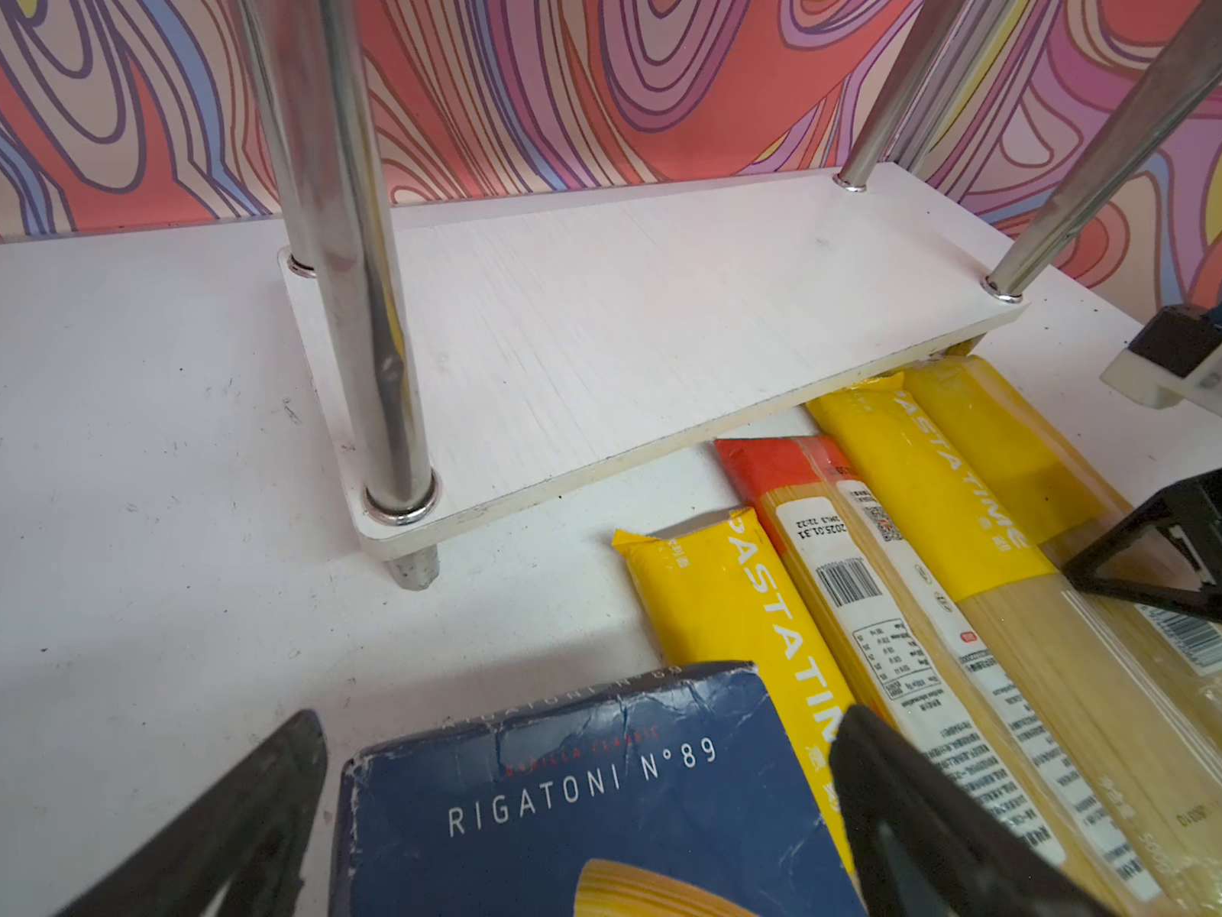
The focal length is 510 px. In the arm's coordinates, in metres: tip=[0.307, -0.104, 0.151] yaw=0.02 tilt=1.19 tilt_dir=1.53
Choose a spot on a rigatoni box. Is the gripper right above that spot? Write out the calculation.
Rigatoni box: pixel (592, 818)
Going straight down, the gripper lands at: (532, 816)
Error right in the image ≈ 0.018 m
Error up in the image ≈ 0.000 m
Image right, in the arm's axes = (cos(yaw), sin(yaw)) = (cos(0.02), sin(0.02)) = (1.000, 0.020)
Image up, in the arm's axes = (-sin(yaw), cos(yaw)) = (-0.020, 1.000)
Move = error right · image right + error up · image up = 0.018 · (1.000, 0.020) + 0.000 · (-0.020, 1.000) = (0.018, 0.000) m
Target = tip + move = (0.307, -0.104) + (0.018, 0.000) = (0.325, -0.104) m
Distance to move = √(0.018² + 0.000²) = 0.018 m
Lined up (within 0.02 m)? 0.018 < 0.02, so yes
